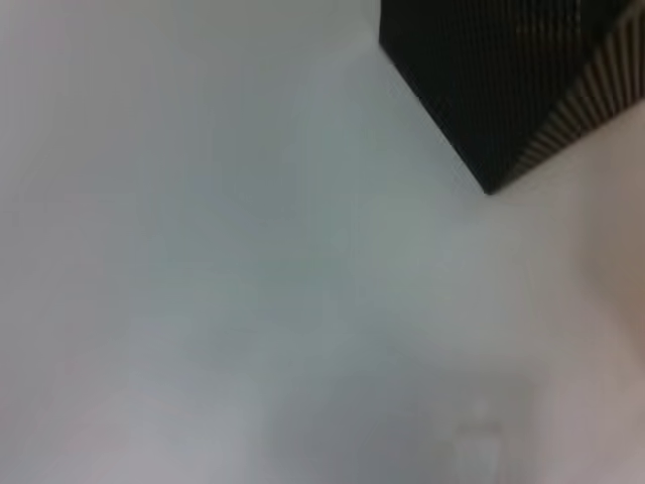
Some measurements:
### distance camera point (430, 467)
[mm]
198 millimeters

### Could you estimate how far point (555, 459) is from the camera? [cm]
19.8 centimeters

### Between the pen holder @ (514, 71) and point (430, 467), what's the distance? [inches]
4.9 inches

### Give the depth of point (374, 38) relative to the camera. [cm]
23.0 centimeters

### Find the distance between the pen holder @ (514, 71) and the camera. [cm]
15.7 centimeters

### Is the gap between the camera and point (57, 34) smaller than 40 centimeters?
Yep

